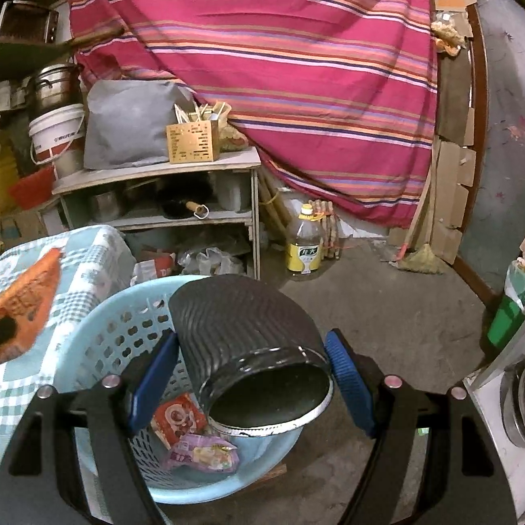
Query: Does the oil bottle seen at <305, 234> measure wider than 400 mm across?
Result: No
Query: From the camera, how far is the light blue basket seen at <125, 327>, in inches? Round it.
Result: Approx. 11 in
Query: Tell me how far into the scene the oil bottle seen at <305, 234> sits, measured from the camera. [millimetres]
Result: Approx. 1029 mm
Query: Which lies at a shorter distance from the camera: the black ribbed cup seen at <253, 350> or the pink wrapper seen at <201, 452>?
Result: The black ribbed cup
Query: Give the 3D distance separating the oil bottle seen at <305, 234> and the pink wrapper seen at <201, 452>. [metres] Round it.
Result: Approx. 0.90 m
